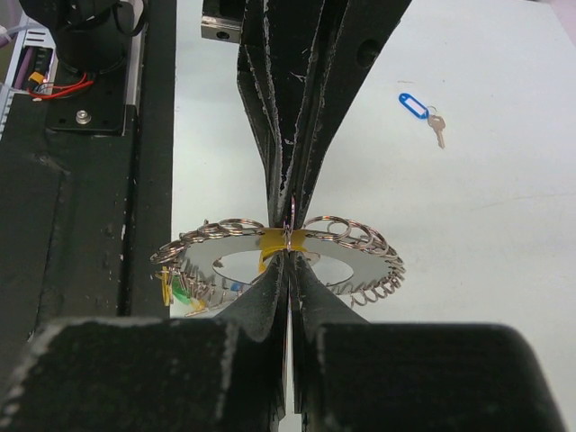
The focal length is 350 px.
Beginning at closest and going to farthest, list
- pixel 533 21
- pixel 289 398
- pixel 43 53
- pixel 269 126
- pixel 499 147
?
1. pixel 289 398
2. pixel 269 126
3. pixel 43 53
4. pixel 499 147
5. pixel 533 21

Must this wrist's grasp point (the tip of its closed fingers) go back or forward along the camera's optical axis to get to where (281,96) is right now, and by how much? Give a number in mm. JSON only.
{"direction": "back", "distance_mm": 22}

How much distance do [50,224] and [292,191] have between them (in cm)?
26.8

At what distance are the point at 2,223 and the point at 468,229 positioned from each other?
477 mm

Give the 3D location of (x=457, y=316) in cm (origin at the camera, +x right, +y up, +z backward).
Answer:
(17.4, -10.3, -36.8)

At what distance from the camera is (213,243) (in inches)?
7.14

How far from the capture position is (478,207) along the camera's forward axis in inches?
17.13

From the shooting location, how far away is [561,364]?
14.57 inches

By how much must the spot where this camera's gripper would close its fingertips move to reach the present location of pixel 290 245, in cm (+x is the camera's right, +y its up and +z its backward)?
(0.0, 0.4, -2.6)

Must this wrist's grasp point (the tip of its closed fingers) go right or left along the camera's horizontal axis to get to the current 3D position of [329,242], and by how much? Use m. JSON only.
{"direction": "right", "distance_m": 0.020}

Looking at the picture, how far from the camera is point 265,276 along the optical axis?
11.1 centimetres

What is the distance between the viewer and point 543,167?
49.1cm

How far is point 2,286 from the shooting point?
281 mm

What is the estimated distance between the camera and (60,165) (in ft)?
1.10

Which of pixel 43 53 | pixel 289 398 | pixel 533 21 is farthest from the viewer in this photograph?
pixel 533 21

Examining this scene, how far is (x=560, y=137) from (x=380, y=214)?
1.158 ft

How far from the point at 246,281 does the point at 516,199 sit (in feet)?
1.20

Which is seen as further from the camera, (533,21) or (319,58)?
(533,21)

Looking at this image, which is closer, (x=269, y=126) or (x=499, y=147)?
(x=269, y=126)

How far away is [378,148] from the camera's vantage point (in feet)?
1.44

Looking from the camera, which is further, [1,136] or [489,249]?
[489,249]

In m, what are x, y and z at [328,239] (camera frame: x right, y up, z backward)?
(0.018, -0.011, -0.177)

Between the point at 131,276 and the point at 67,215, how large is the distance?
0.08 metres

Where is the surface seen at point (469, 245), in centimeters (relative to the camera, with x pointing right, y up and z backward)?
(20.7, -3.1, -40.9)

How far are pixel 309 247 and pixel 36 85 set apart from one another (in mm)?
369

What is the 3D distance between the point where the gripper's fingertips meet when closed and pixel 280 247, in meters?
0.03

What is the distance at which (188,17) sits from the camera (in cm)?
46.1
